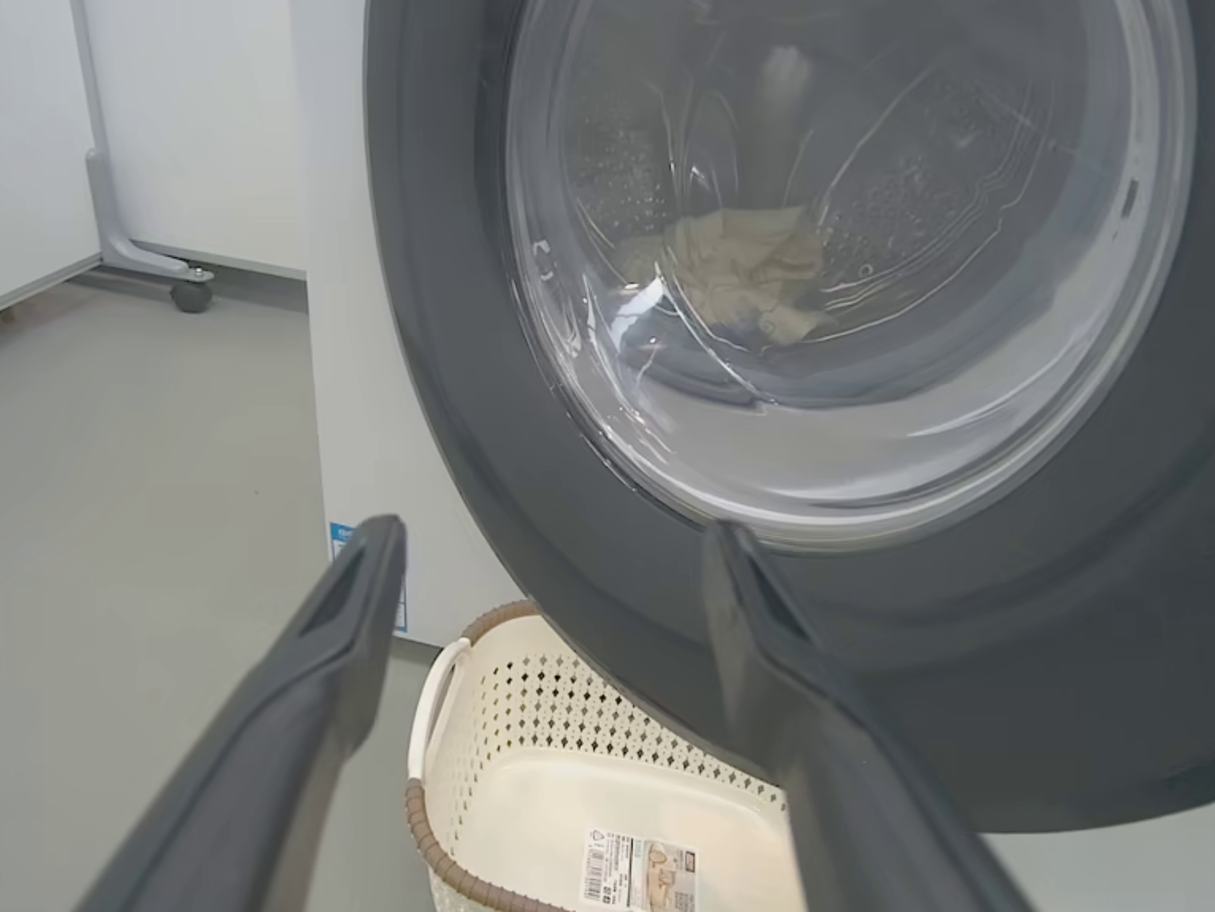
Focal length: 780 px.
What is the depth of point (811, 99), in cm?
41.5
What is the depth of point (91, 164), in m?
1.162
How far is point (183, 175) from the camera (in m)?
1.160
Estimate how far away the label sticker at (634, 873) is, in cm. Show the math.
Actual size ≈ 7.9 cm
Edges: (585, 864), (697, 886)
Size in pixels = √((697 - 585)² + (886 - 864)²) = 114 px
Depth = focal length · actual size / size in pixels = 780 · 7.9 / 114 = 54.1 cm
